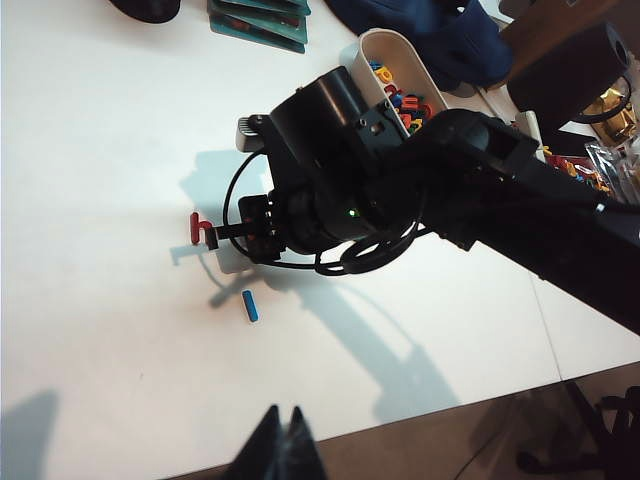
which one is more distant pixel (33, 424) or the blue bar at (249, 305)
the blue bar at (249, 305)

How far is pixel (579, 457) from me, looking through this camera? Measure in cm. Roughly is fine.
156 cm

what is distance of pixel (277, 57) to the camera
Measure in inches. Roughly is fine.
23 in

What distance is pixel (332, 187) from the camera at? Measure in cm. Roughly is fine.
30 cm

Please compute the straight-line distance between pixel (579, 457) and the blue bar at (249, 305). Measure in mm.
1598 mm

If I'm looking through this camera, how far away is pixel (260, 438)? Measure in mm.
86 mm

